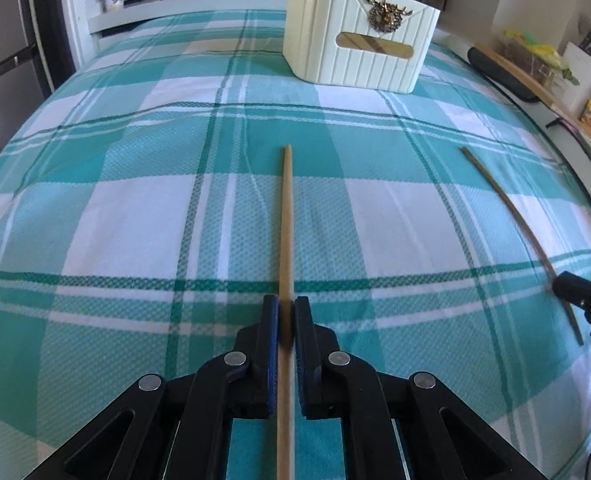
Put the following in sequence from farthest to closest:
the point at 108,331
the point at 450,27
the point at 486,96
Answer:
the point at 450,27
the point at 486,96
the point at 108,331

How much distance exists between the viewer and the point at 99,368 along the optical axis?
3.79 inches

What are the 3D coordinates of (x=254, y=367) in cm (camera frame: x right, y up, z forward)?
(-1.1, -3.7, 7.4)

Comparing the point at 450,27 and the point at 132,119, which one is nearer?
the point at 132,119

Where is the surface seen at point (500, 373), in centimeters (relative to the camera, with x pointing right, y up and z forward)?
(12.3, -7.9, 11.6)

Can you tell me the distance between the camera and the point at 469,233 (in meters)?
0.17

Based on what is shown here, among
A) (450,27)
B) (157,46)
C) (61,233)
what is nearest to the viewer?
(61,233)

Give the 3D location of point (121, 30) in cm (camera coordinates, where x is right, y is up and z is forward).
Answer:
(-46.4, 56.9, 47.0)

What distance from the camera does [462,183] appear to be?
0.672 feet

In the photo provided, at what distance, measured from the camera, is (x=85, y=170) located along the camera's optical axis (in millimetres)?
162

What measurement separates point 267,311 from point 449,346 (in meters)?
0.10

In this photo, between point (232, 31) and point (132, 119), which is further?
point (232, 31)

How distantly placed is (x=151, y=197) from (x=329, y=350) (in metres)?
0.14

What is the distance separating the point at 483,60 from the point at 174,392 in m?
0.80

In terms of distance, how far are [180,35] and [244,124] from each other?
1.198 ft

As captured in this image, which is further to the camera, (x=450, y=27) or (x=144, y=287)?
(x=450, y=27)

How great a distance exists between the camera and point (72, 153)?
0.17m

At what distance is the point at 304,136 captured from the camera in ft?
0.69

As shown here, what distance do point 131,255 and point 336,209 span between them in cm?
12.4

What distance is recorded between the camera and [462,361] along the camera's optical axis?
12.0cm

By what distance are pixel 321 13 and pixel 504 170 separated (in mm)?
257

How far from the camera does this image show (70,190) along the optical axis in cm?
15.1

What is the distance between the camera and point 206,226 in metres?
0.15
